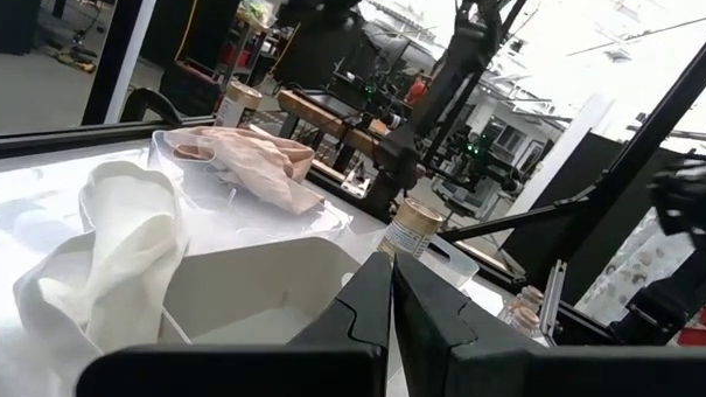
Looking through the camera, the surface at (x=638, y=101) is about 384.9 cm away.
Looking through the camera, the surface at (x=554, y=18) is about 402.4 cm away.
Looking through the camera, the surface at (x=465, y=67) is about 68.7 cm away.
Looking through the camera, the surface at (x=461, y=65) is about 68.3 cm away.
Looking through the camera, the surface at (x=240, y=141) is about 56.1 cm away.
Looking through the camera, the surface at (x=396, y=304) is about 9.2 cm away.
